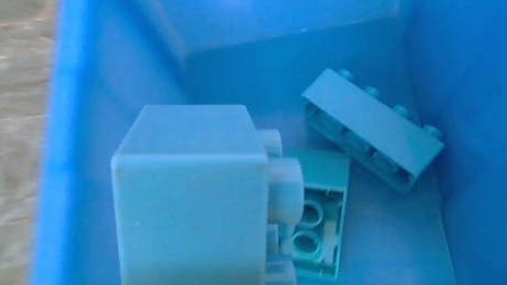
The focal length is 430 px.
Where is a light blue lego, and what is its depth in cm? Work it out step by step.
Position in the image: (376, 133)
Edge pixels: (313, 83), (427, 167)
Size in the image = √((427 - 313)² + (167 - 83)²) = 142 px
Physical size ≈ 6.2 cm
Distance from the camera = focal length × physical size / size in the image = 430 × 6.2 / 142 = 18.8 cm
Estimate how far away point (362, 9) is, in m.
0.230
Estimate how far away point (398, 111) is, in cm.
19.2
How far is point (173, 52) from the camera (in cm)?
24.8
